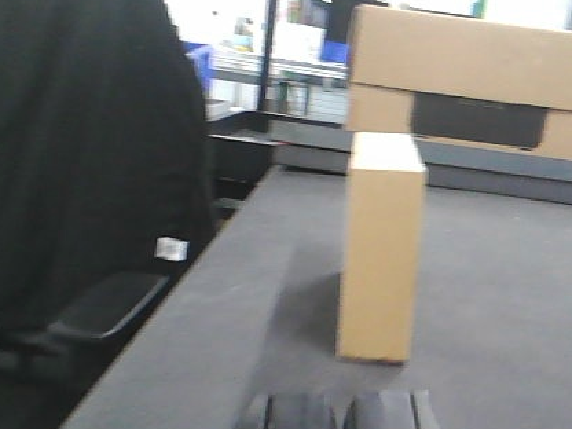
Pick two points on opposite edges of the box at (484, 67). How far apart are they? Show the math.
Physical span ≈ 20.4 cm
Edges: (474, 145), (490, 23)
Span in pixels = √((490 - 474)² + (145 - 23)²) = 123 px
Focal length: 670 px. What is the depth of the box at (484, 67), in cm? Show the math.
Depth = focal length · physical span / span in pixels = 670 · 20.4 / 123 = 111.1 cm
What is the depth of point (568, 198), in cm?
117.2
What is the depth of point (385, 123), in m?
1.176
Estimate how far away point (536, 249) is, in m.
0.879
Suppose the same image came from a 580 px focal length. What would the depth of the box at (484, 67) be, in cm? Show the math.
Depth = focal length · physical span / span in pixels = 580 · 20.4 / 123 = 96.2 cm
